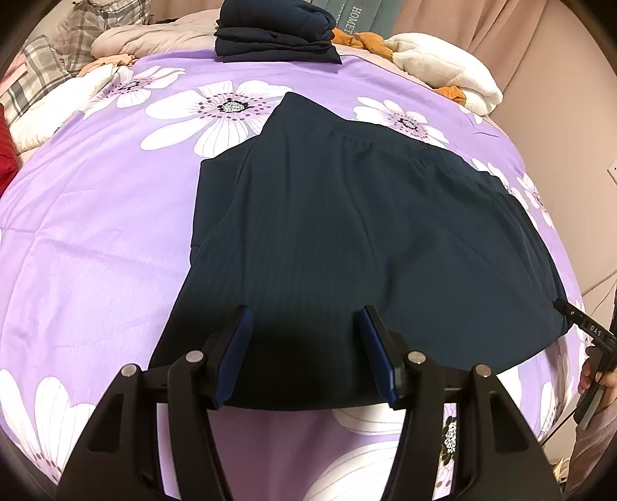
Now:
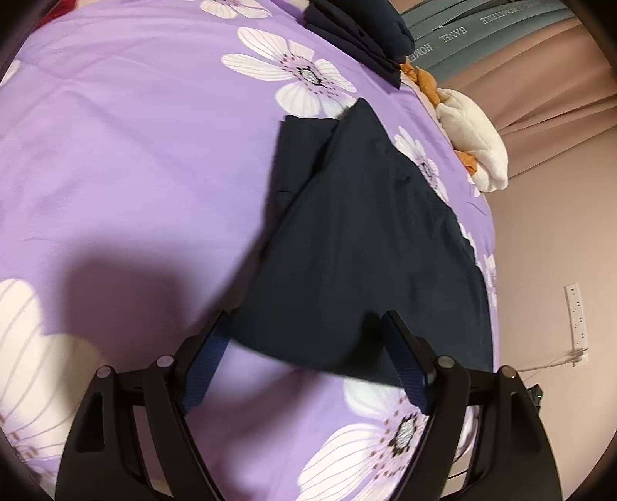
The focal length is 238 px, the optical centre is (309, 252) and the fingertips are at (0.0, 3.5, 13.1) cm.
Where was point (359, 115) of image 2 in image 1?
[282, 113]
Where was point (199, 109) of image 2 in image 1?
[127, 204]
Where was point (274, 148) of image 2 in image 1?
[195, 201]
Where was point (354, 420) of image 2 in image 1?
[370, 440]
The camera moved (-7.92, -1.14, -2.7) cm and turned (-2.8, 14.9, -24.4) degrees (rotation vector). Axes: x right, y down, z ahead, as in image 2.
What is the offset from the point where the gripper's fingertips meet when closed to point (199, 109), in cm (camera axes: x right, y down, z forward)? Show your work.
Match in image 1: (127, 204)
Lens distortion: too large to triangulate
Estimated depth ≈ 14.2 cm
Right of the camera ≈ -8.4 cm
Down from the camera ≈ -10.9 cm
Offset = (right, down, depth) - fingertips = (-8.4, -10.9, 14.2) - (0.0, 3.5, 13.1) = (-8.4, -14.4, 1.1) cm
Is that point where the fingertips would close? no
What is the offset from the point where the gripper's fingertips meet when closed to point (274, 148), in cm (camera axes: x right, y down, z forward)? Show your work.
Match in image 1: (195, 201)
Lens distortion: large, but it mostly cancels out here
Corrected for the turn = (195, 201) rotated by (2.8, -14.9, 24.4) degrees = (148, 114)
Disparity in x = 148 - 274 = -126 px
Pixels from centre = 148 - 309 = -161 px
Depth = (focal length · move right - pixels from centre · move ahead) / disparity = (238 · (-7.92) - (-161) · (-2.7)) / (-126) = (-1884.96 - 434.7) / (-126) = -2319.66 / (-126) = 18.4 cm
Right of the camera ≈ -2.9 cm
Down from the camera ≈ -8.7 cm
Offset = (right, down, depth) - fingertips = (-2.9, -8.7, 18.4) - (0.0, 3.5, 13.1) = (-2.9, -12.2, 5.3) cm
Is that point where the fingertips would close? no
